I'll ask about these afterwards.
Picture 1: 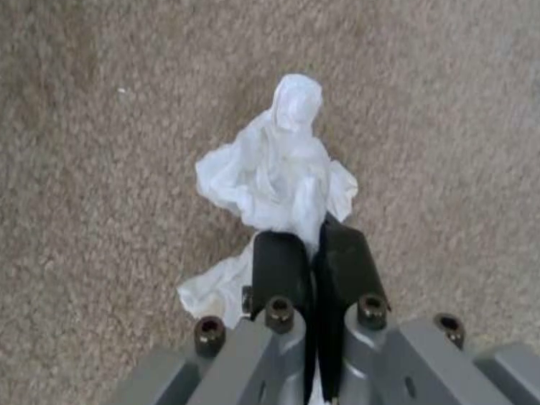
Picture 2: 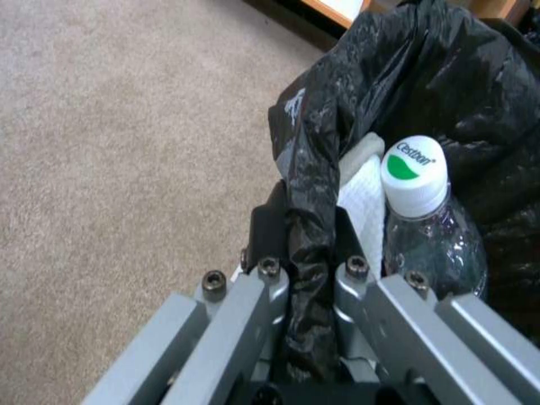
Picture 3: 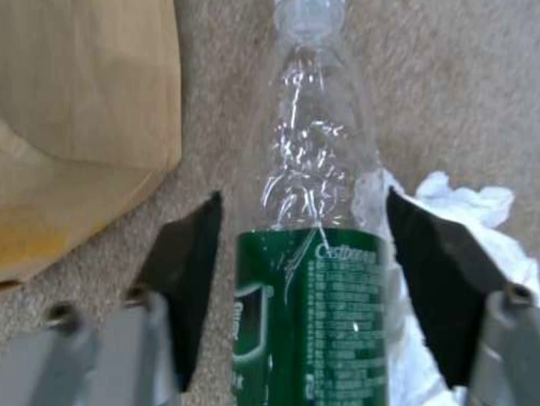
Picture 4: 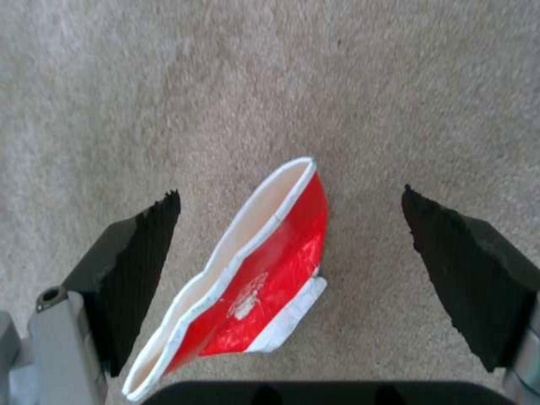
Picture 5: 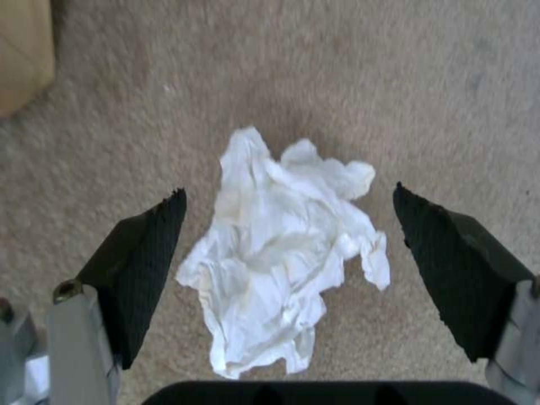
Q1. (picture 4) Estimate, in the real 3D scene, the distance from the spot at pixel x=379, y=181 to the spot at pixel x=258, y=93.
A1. 4.7 inches

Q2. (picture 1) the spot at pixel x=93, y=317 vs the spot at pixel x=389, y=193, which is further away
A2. the spot at pixel x=389, y=193

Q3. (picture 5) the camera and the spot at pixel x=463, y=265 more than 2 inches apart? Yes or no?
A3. yes

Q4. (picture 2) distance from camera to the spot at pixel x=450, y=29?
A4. 5.8 inches

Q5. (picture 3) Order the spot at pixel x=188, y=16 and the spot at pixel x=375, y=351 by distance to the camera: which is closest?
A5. the spot at pixel x=375, y=351

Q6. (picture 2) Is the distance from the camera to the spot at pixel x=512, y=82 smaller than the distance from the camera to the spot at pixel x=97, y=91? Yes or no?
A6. yes

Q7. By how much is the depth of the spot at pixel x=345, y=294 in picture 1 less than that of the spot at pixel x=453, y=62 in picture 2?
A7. 2.4 inches

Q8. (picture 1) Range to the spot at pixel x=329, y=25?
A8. 5.8 inches

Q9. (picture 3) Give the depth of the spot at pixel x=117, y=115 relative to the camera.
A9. 5.5 inches

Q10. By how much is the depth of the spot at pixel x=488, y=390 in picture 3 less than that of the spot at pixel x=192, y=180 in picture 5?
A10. 2.6 inches

